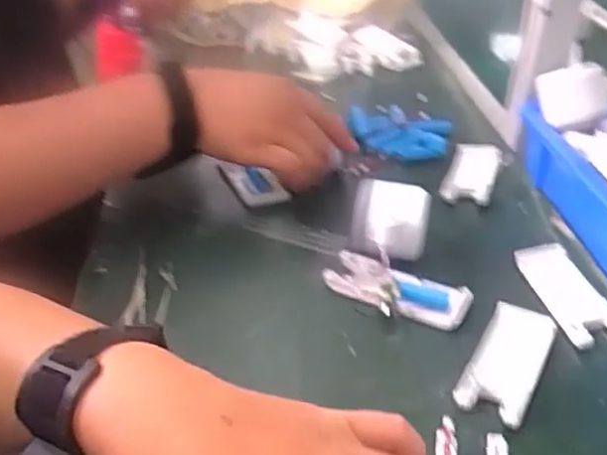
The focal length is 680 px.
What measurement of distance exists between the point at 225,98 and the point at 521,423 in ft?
1.144

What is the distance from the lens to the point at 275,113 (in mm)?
571

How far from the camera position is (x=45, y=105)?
0.532 metres

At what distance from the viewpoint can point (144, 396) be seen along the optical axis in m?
0.279

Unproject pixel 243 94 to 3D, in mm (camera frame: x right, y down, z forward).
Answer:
(-51, -113, 584)

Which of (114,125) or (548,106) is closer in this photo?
(114,125)

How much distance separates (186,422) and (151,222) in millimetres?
347

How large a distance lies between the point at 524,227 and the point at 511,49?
131.8cm

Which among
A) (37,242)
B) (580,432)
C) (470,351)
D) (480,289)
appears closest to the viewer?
(580,432)

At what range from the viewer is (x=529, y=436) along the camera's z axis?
404 mm

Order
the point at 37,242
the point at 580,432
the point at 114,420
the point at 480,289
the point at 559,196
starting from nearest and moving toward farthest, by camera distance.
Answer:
the point at 114,420, the point at 580,432, the point at 480,289, the point at 37,242, the point at 559,196

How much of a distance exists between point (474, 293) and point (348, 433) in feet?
0.824

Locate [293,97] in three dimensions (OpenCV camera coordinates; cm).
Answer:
(-0.8, -10.9, 57.7)

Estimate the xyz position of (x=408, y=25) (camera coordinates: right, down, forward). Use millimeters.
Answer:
(154, -296, 993)

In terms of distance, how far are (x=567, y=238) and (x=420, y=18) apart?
0.562m

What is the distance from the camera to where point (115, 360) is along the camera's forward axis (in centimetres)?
29.3

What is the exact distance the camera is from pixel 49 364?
0.293 m

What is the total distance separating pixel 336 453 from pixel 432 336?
0.218 metres

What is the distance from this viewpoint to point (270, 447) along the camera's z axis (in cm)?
27.0

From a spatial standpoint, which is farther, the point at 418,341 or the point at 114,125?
the point at 114,125

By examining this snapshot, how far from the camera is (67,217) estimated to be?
1.944ft

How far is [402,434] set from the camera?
0.306 m

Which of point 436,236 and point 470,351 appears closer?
point 470,351
